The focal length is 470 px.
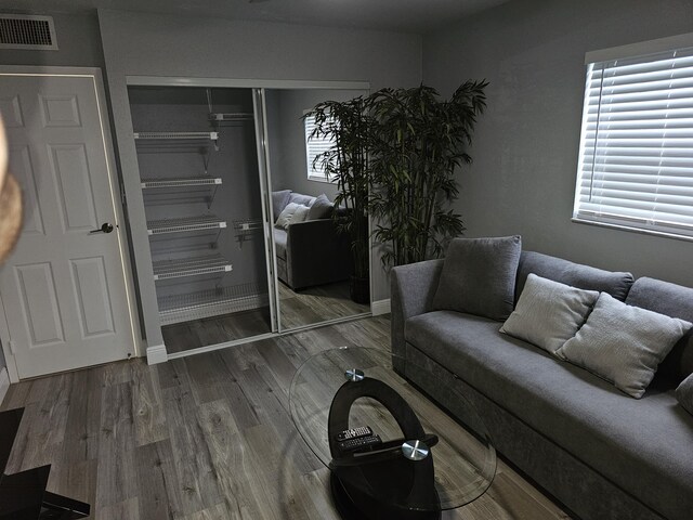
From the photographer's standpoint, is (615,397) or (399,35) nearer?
(615,397)

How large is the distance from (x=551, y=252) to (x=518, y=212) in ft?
1.27

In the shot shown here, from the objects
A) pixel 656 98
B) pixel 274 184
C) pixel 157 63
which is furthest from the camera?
pixel 274 184

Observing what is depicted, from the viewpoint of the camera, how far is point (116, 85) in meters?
3.02

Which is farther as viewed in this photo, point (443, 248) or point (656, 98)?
point (443, 248)

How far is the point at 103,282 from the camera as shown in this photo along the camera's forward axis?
11.1 ft

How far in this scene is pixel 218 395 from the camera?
297cm

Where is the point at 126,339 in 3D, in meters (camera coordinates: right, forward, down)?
(-1.66, 3.51, 0.60)

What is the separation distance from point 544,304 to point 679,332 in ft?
1.99

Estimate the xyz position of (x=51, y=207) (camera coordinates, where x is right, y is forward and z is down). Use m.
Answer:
(-1.99, 3.14, -0.35)

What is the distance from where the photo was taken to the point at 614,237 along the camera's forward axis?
8.77 ft

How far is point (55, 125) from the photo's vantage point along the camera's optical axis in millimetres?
3074

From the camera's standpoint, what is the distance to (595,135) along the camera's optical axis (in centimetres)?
273

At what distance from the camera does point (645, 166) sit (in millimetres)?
2510

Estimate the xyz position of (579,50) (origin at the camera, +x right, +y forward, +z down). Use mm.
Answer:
(1359, 2713, -1220)

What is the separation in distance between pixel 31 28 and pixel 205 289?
2.28 metres

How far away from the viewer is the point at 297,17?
10.7 ft

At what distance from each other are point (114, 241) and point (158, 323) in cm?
67

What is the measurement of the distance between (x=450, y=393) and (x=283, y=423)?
3.24 feet

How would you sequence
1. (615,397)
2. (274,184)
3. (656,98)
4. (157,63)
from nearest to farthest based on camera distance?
(615,397) → (656,98) → (157,63) → (274,184)

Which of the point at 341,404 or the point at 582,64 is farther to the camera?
the point at 582,64

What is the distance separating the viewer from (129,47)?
118 inches

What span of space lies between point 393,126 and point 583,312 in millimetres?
1942
